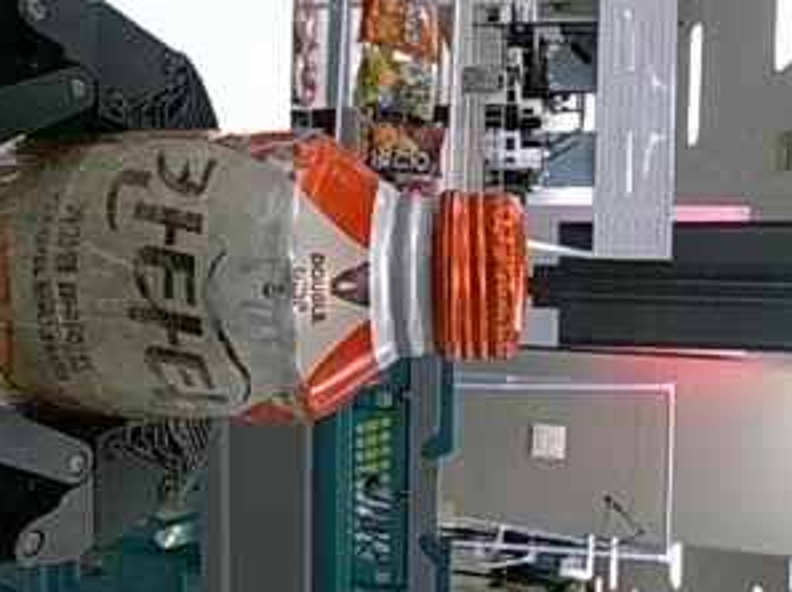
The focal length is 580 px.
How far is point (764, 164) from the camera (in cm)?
405.8
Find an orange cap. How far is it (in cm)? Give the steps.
Position in the image: (481, 228)
Opposite edges: (480, 196), (480, 358)
Apparent size = 358 - 196 = 162 px
True size ~ 3.7 cm
Depth = focal length * true size / apparent size = 580 * 3.7 / 162 = 13.2 cm
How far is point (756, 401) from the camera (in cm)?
208.3
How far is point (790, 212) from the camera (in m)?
3.632
